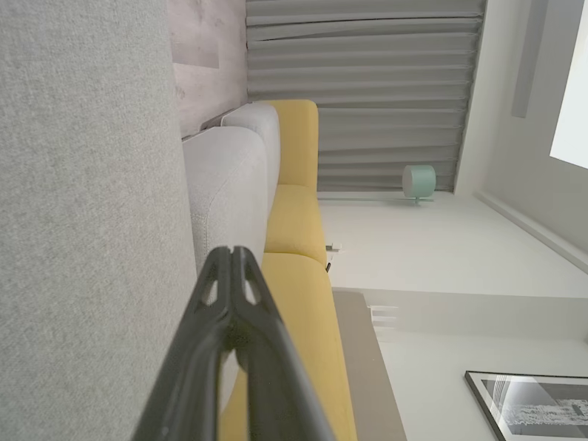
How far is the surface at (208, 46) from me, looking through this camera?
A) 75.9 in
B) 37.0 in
A) 75.9 in
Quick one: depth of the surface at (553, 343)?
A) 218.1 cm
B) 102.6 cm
A) 218.1 cm
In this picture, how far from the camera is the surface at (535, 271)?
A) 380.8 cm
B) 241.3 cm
B) 241.3 cm
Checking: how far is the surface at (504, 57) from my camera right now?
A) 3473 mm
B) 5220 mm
A) 3473 mm
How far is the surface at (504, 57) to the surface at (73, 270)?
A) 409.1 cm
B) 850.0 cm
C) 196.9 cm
A) 409.1 cm
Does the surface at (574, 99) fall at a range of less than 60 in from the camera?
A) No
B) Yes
A) No
